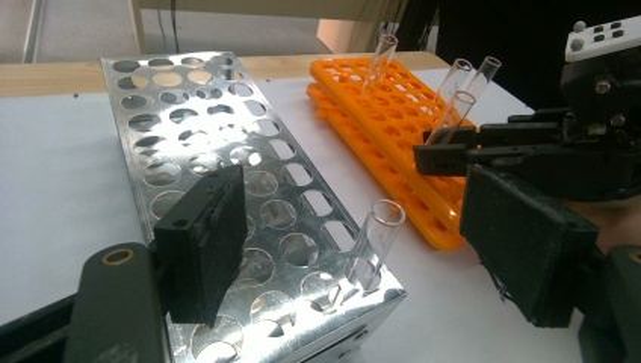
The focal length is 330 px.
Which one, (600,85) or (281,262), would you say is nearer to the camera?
(281,262)

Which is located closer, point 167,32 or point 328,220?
point 328,220

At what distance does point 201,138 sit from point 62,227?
0.116 metres

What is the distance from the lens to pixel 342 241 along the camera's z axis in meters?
0.168

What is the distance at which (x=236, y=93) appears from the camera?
0.241 metres

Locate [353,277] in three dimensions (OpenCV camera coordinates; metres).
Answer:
(0.016, 0.045, 0.153)

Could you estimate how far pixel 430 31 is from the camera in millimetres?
1477

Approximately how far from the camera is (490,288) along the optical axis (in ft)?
0.842

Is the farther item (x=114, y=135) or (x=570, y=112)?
(x=114, y=135)

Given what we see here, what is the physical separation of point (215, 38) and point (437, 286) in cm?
212.5

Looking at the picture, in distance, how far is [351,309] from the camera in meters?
0.143

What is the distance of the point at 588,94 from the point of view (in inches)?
7.03

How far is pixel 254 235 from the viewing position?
0.518 feet

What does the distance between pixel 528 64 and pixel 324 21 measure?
4.876ft

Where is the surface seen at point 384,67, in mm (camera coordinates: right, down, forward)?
(58, -99, 285)

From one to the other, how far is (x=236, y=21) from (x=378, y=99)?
2261 millimetres

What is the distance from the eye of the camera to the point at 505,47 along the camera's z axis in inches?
45.06

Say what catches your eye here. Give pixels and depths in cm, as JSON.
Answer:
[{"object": "metal rack", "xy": [227, 152], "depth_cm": 19.4}]
